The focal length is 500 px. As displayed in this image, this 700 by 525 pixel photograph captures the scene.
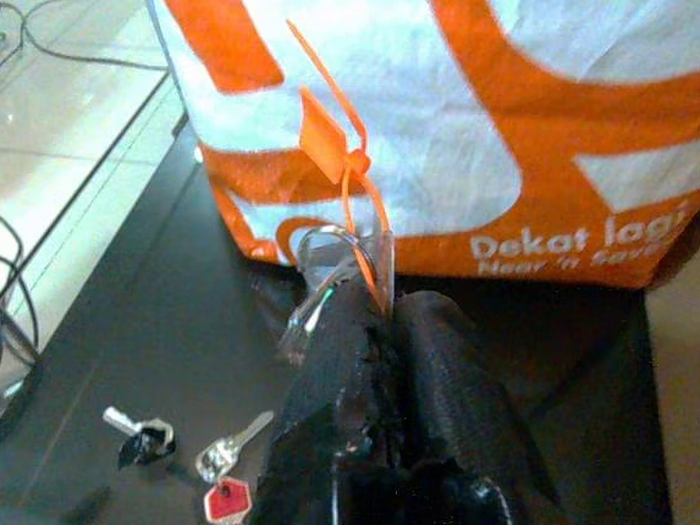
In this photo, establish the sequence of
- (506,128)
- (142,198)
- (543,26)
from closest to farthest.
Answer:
(543,26) → (506,128) → (142,198)

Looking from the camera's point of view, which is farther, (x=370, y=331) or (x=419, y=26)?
(x=419, y=26)

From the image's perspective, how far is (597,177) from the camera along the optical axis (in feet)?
0.672

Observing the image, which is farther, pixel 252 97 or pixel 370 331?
pixel 252 97

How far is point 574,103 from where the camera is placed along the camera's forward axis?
18.1 cm

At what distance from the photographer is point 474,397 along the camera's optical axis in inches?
2.47

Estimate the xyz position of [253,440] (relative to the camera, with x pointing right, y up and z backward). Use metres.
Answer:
(-0.051, -0.094, -0.260)

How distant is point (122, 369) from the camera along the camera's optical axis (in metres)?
0.300

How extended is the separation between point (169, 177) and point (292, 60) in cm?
23.5

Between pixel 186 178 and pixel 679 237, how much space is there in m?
0.339

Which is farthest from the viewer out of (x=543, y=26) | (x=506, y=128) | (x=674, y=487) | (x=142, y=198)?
(x=142, y=198)

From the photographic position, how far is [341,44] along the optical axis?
0.188 meters

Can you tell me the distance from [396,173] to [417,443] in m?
0.177

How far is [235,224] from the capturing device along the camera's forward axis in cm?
31.0

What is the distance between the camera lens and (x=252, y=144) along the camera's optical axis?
0.798 feet

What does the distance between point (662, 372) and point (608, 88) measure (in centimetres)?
16.4

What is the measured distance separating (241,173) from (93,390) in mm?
159

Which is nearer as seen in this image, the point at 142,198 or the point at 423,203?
the point at 423,203

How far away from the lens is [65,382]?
299 mm

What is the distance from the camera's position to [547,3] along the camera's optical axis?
0.158 meters

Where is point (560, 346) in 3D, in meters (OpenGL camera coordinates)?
(0.120, -0.048, -0.282)

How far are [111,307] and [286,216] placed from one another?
0.482 ft

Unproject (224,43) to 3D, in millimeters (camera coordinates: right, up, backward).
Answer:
(-54, 93, -210)
